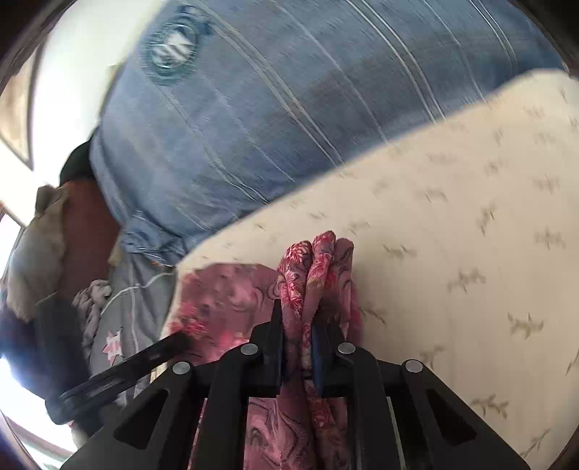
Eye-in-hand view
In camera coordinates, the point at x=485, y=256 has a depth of 10.3 cm.
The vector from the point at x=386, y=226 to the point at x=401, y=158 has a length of 8.5 cm.
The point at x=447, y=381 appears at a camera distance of 8.5 cm.
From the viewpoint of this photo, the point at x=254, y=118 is 27.0 cm away.
